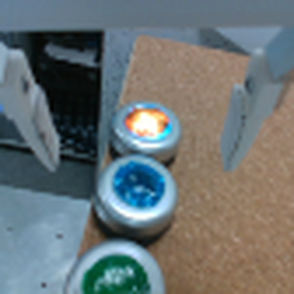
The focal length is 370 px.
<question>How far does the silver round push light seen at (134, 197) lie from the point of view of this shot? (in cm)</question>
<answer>28.6cm, roughly.</answer>
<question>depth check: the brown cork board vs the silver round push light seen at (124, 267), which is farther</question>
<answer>That would be the brown cork board.</answer>
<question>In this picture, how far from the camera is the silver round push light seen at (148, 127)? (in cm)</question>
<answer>It's roughly 34.0cm from the lens.</answer>
